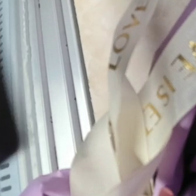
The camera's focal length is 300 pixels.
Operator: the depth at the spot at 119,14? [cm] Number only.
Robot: 23.6
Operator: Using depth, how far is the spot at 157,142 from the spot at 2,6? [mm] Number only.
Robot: 310
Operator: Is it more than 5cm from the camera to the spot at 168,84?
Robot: yes
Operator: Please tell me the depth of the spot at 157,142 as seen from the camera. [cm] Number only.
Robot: 11.3
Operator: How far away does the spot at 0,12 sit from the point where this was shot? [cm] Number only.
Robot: 35.1
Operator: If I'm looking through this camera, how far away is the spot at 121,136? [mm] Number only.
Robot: 120
